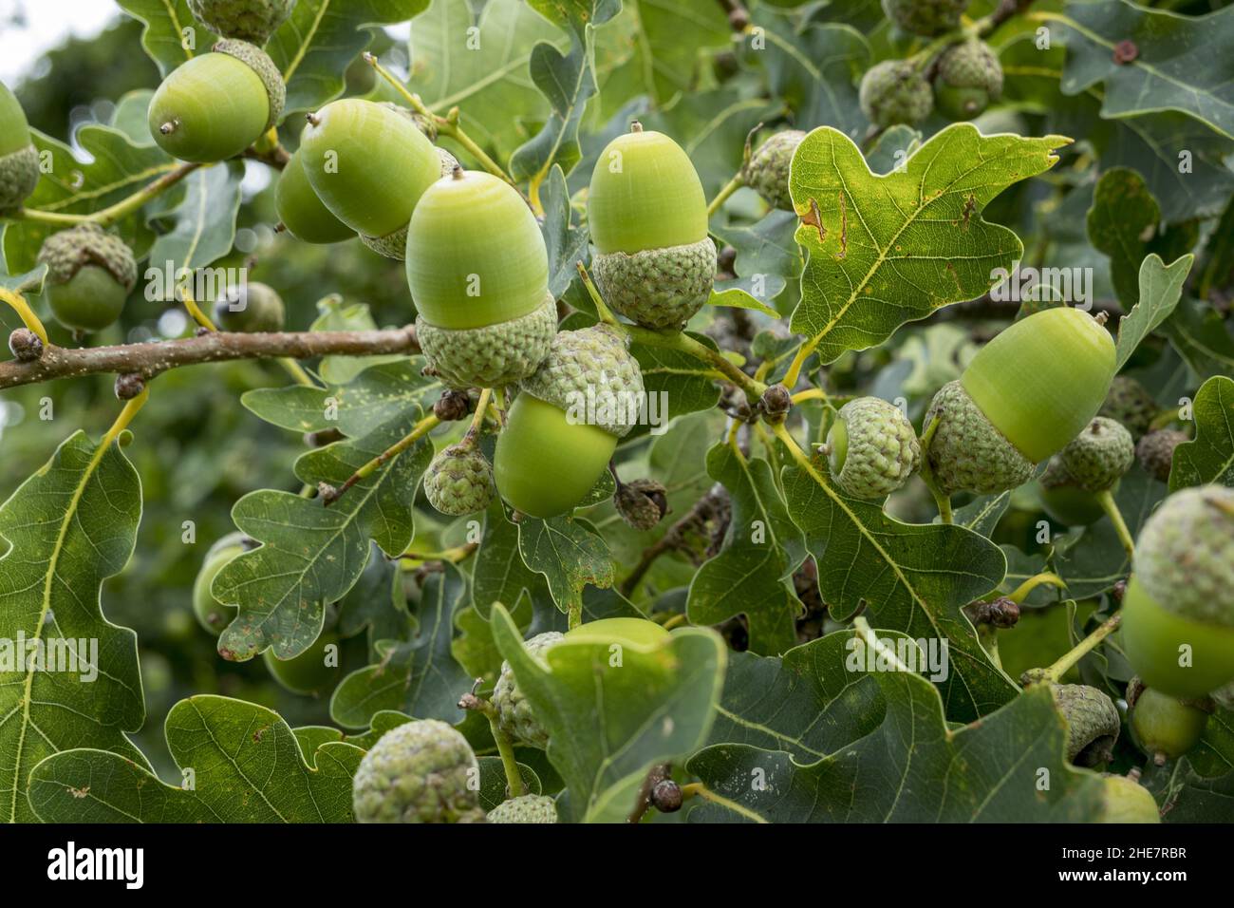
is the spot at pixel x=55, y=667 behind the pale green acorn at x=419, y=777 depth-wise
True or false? True
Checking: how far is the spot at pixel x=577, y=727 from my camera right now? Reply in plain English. Roughly 0.193 m from the viewpoint.
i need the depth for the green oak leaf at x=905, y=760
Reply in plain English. I'd say 0.211 m.
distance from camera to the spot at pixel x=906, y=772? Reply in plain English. Maybe 0.211 m.
